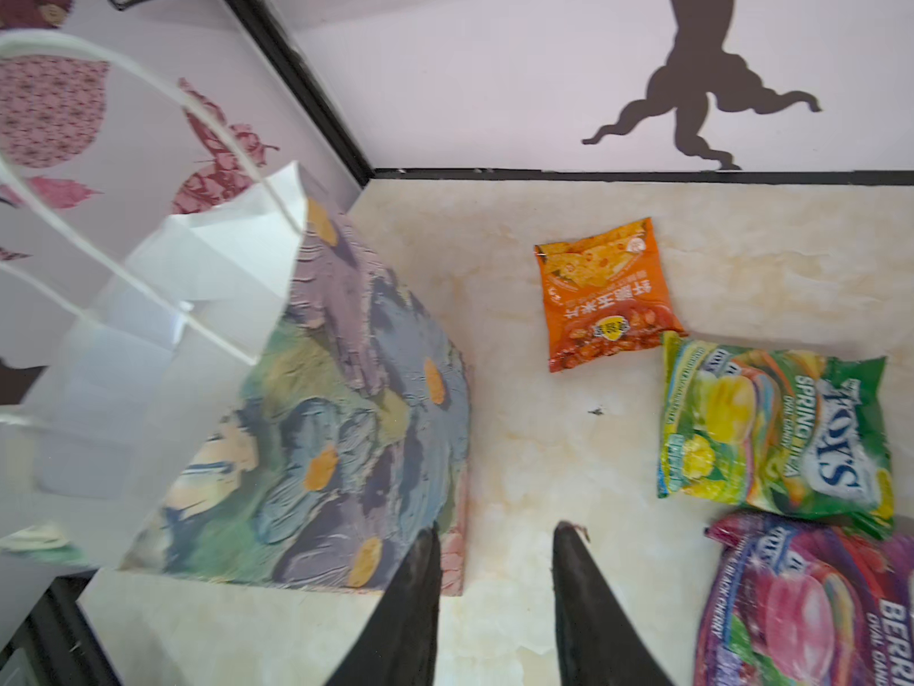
Input: Which side, right or left, should the arm veer to avoid clipping the purple packet located at (839, 606)?
Output: left
Input: To bring the small orange packet located at (605, 290) into the middle of the view after focusing on the purple packet located at (839, 606), should I tell the operator to pan right or left?
Output: left
Input: Would a small pan to the right move the small orange packet located at (605, 290) closer to the edge of the picture?
Output: no
Input: If the picture were flipped upside down, would the green packet located at (773, 422) be below the purple packet located at (839, 606)?
Output: yes
Input: Using a heat-style depth colormap where near is light and far is dark, would the small orange packet located at (605, 290) or the purple packet located at (839, 606) be the lighter patch? Answer the purple packet located at (839, 606) or the small orange packet located at (605, 290).
Output: the purple packet
